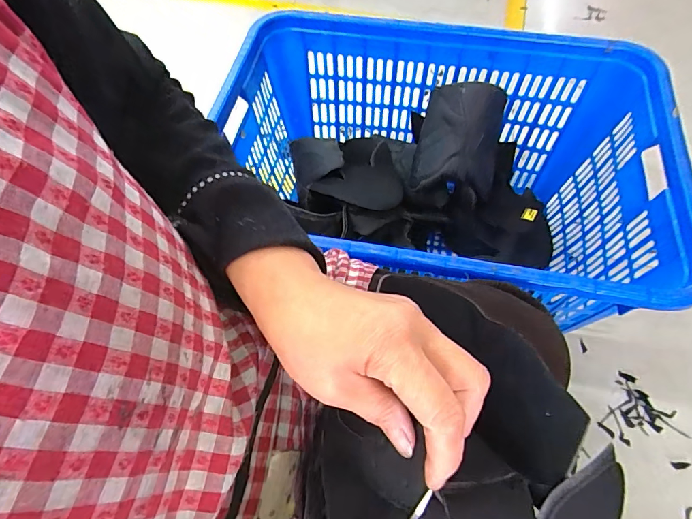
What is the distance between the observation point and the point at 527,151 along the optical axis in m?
0.947

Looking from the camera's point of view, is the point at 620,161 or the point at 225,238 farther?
the point at 620,161

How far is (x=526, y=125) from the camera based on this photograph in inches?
35.14

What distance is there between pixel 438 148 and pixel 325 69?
304 millimetres

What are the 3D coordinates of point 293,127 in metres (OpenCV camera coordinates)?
(-0.130, -0.326, 0.990)

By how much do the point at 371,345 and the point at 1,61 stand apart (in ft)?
0.604

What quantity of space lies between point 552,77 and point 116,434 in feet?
2.977

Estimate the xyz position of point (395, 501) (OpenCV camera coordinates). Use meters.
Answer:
(0.028, 0.137, 0.228)

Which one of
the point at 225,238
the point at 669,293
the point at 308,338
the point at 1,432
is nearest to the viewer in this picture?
the point at 1,432

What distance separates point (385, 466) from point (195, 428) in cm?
11.1

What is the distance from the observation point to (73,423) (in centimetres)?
14.2

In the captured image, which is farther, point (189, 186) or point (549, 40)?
point (549, 40)

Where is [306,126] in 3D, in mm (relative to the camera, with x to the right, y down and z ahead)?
(-99, -330, 999)

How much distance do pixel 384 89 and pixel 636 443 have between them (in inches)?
34.22

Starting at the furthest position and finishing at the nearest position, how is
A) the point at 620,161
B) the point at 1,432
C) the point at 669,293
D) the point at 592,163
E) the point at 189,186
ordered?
the point at 592,163 → the point at 620,161 → the point at 669,293 → the point at 189,186 → the point at 1,432

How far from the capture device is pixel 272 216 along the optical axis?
261 millimetres

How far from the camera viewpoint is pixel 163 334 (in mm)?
180

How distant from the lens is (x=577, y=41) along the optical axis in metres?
0.749

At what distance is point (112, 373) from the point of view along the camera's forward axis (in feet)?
0.508

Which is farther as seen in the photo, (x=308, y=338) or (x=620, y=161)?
(x=620, y=161)

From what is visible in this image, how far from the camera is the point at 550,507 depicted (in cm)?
25.8

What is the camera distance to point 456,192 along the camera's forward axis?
2.837 feet
